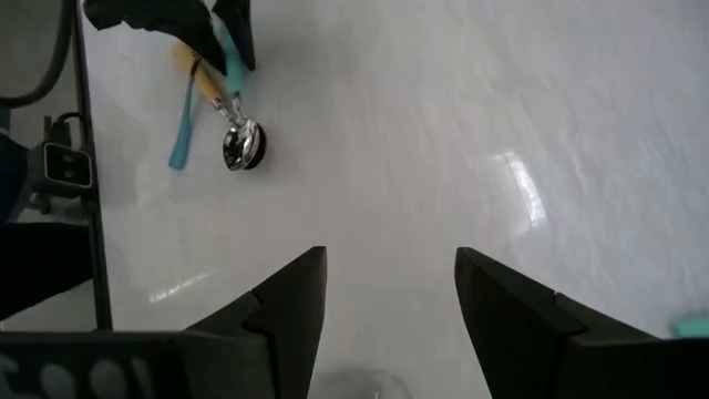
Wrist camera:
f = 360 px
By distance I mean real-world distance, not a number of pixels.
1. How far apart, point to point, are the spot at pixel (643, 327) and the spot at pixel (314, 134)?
0.284 metres.
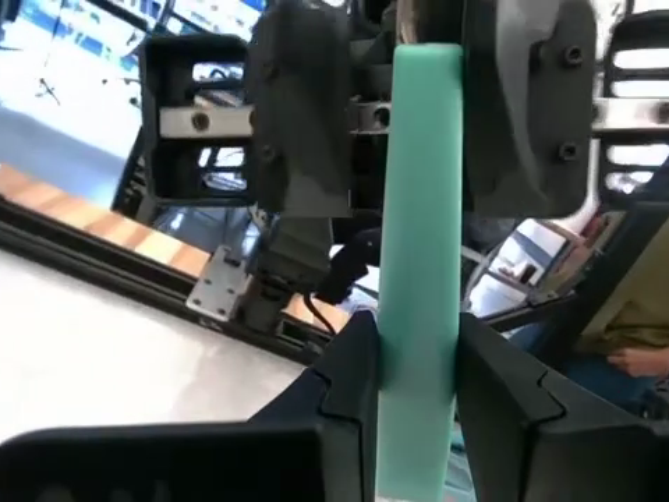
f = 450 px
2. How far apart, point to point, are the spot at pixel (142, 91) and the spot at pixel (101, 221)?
0.508 metres.
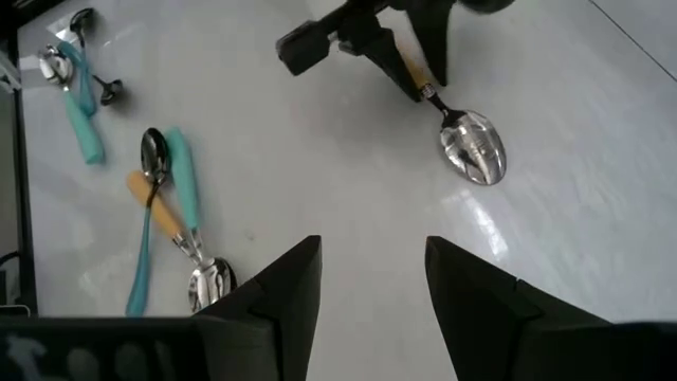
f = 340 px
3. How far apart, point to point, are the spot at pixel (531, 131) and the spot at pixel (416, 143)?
0.089 metres.
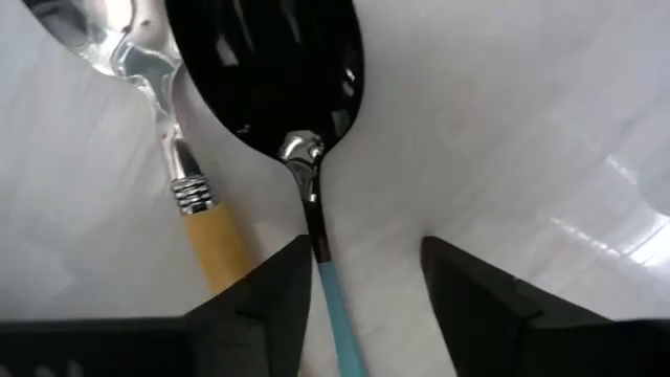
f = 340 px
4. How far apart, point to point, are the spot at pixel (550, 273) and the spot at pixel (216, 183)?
0.125 metres.
